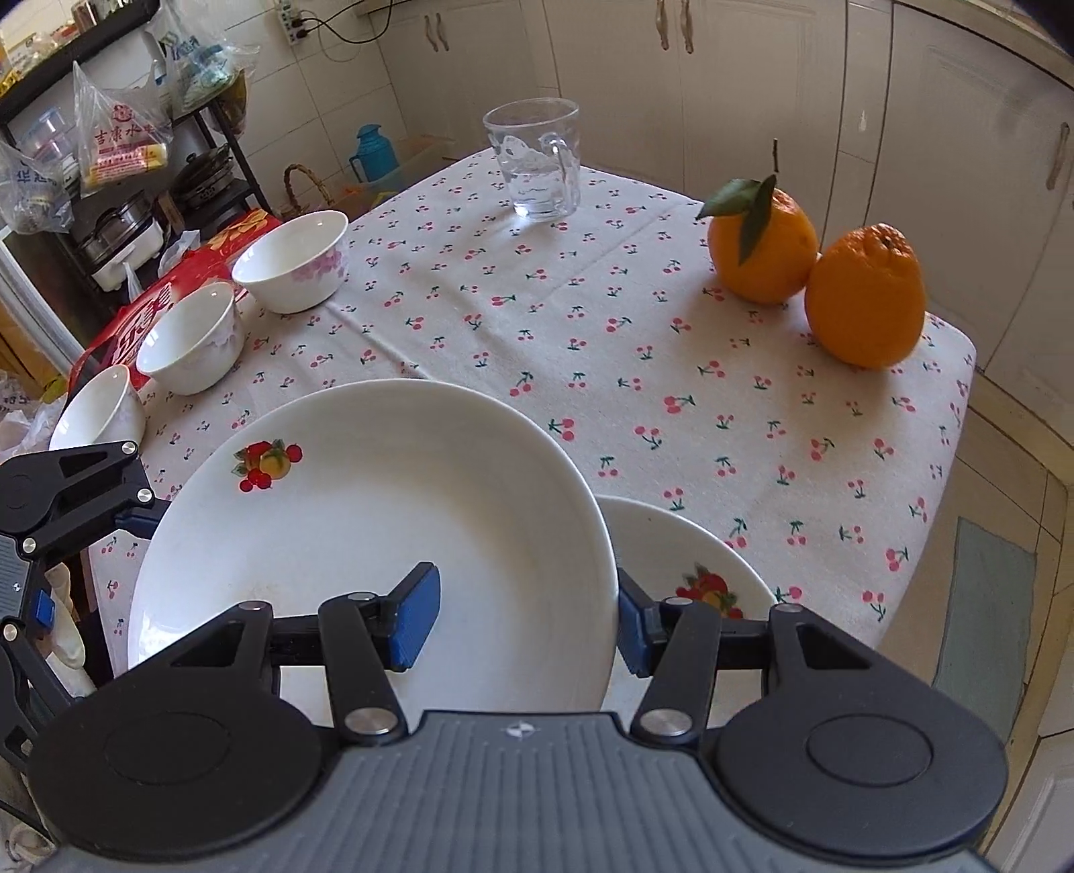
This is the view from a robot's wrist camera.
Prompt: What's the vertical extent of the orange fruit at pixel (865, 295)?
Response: 8.8 cm

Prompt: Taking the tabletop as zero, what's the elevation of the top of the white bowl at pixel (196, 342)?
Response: 5.3 cm

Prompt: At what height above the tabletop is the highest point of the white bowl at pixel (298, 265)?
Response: 5.5 cm

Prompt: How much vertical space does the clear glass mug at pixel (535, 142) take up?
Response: 9.6 cm

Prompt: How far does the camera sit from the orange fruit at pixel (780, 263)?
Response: 26.5 cm

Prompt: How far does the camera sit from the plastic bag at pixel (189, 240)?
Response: 93.2 cm

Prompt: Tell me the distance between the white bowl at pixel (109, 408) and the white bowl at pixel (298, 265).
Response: 23.7 cm

